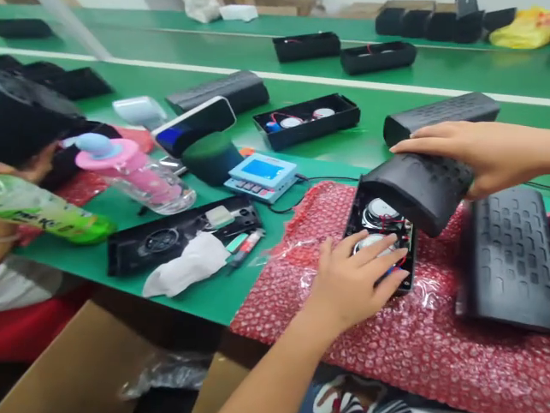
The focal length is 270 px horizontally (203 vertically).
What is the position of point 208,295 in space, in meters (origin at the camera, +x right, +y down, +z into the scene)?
(-0.085, 0.167, 0.433)

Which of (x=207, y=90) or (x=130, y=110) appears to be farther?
(x=207, y=90)

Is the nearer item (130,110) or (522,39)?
(130,110)

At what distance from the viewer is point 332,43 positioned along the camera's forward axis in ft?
2.978

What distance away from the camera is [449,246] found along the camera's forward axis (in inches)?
14.17

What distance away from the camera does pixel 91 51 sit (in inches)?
47.71

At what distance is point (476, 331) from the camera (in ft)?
0.923

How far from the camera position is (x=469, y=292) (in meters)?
0.258

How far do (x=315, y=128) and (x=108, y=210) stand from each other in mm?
442

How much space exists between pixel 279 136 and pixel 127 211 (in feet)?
1.106

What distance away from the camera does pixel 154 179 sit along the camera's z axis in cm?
48.1

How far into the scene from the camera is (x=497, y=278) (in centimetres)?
23.3

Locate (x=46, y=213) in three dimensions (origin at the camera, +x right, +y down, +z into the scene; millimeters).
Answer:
(-302, 10, 486)

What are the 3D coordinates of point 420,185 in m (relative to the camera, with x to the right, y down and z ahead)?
(0.119, -0.023, 0.200)

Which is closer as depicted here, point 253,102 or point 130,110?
point 130,110

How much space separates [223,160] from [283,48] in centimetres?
79.0

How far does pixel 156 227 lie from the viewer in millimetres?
524

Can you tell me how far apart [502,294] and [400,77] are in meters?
0.954

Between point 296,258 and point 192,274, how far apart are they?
139 millimetres

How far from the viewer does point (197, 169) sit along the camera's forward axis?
1.717 ft

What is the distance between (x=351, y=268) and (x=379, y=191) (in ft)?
0.389
